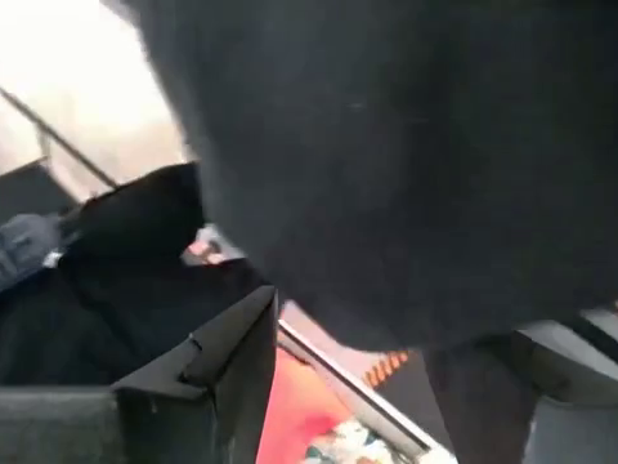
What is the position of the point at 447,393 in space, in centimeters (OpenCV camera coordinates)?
(3.2, 3.7, 9.5)

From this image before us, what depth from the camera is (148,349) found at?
496 mm

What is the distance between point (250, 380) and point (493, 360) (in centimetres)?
4.7

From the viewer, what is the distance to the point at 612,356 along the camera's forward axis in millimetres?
108

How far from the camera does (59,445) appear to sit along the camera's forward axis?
0.034 m

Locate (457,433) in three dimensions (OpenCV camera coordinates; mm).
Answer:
(33, 44, 91)

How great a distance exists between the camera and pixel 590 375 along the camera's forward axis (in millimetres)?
63

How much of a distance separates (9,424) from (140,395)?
0.013m

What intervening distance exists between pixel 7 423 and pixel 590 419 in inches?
2.55

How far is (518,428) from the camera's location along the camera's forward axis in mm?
69

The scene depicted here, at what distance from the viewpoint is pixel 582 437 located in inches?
2.17

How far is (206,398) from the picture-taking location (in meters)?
0.062

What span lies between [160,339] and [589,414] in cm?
51.1

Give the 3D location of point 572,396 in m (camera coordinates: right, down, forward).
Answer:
(0.037, 0.023, 0.058)

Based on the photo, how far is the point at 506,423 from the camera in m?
0.072

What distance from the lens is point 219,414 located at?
0.069 meters
